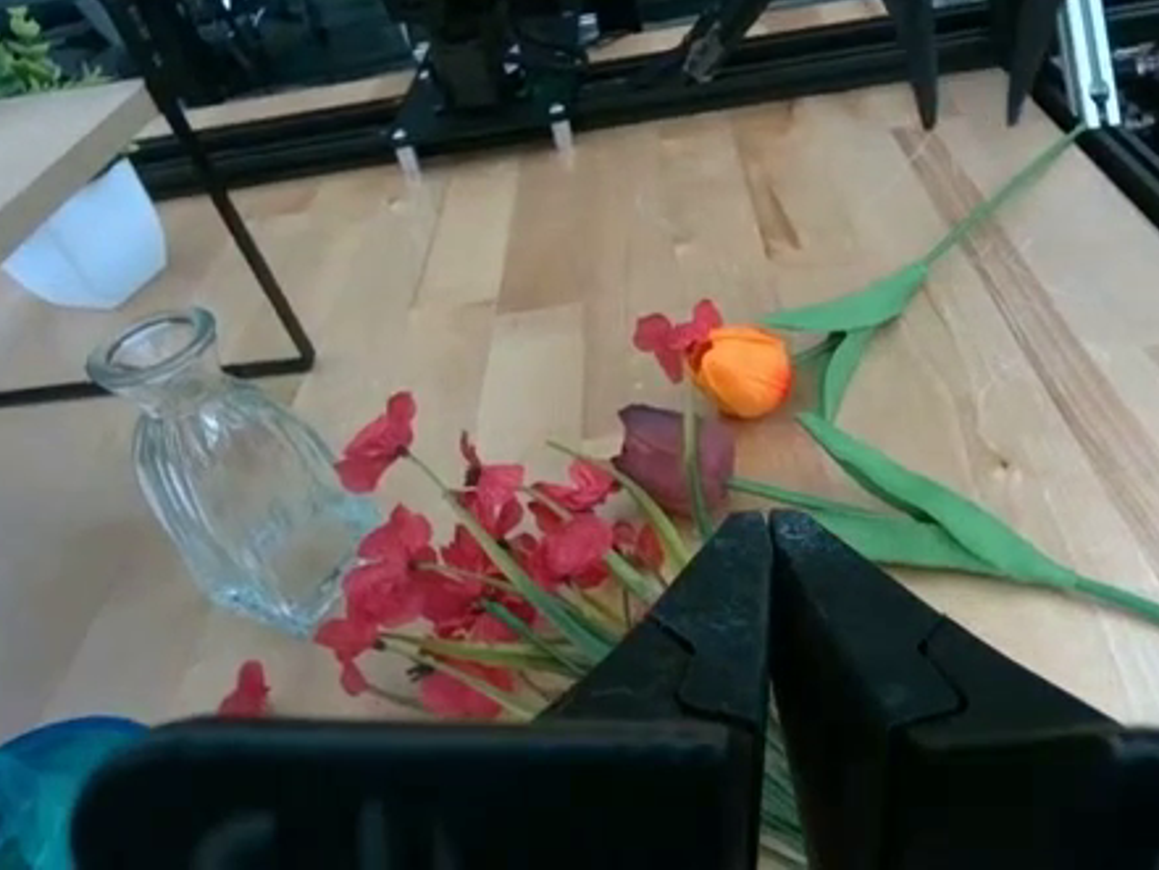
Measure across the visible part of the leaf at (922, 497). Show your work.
True size: about 10.4 cm
Edges: (800, 421), (1065, 587)
Size in pixels = sqrt((1065 - 800)^2 + (587 - 421)^2) = 313 px
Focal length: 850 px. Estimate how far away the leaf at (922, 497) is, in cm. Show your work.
Depth = focal length * true size / size in pixels = 850 * 10.4 / 313 = 28.2 cm
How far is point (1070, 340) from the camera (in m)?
0.364
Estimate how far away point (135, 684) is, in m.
0.298
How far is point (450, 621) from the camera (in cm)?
27.0
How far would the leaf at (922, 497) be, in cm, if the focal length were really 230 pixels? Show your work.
Depth = focal length * true size / size in pixels = 230 * 10.4 / 313 = 7.6 cm
